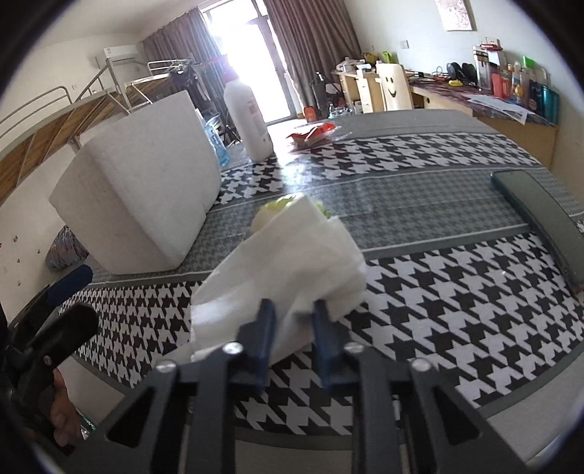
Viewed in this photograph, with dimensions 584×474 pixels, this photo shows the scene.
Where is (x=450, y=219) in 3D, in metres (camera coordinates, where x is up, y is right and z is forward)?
(0.025, 0.137, 0.158)

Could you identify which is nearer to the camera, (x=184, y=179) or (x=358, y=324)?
(x=358, y=324)

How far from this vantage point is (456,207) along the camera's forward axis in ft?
0.539

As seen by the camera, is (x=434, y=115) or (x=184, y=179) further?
(x=434, y=115)

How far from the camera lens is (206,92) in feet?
8.564

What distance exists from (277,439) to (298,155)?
0.343 metres

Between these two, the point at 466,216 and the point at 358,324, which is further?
the point at 466,216

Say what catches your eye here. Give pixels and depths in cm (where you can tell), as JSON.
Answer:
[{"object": "white tissue", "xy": [288, 255], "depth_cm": 12.3}, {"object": "red packet", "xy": [312, 133], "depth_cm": 32.3}, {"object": "dark flat case", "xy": [540, 215]}, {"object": "foam box", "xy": [142, 193], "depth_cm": 16.7}, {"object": "white bottle", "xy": [248, 116], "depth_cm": 29.6}, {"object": "houndstooth table", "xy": [457, 303], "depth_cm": 11.2}]

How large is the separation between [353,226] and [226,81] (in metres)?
0.297

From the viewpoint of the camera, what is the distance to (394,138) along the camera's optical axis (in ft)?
0.960

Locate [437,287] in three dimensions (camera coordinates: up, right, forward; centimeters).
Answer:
(-2.6, 9.6, 12.4)

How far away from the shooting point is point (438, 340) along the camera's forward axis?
0.335ft

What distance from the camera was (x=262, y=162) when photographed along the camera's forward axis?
1.136 feet

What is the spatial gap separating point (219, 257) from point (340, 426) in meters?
0.177

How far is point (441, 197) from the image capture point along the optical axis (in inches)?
7.03

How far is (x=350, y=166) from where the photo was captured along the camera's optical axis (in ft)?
0.852

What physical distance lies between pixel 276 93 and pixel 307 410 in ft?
13.221

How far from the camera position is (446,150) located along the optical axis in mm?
236
